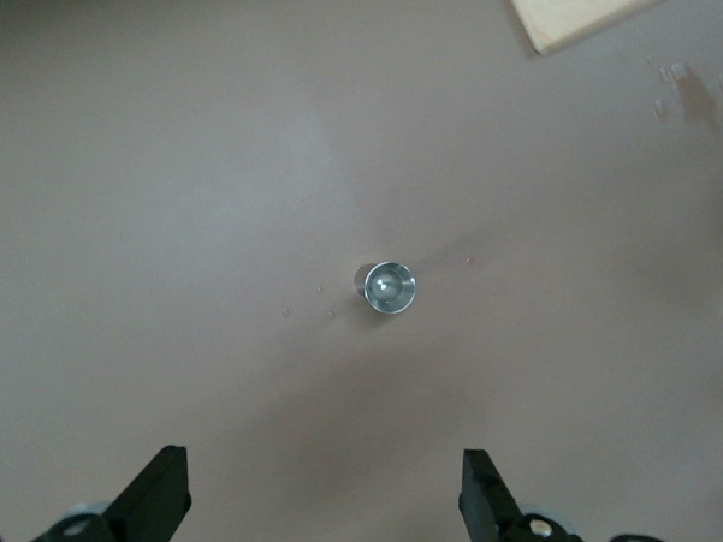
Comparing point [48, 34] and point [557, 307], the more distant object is point [557, 307].
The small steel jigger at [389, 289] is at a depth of 54.6 cm.
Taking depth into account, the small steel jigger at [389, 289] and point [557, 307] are 21.9 cm apart.
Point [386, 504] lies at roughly 55.5 cm from the camera.
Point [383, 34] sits 53.8 cm from the camera.
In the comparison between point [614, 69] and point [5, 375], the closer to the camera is point [5, 375].
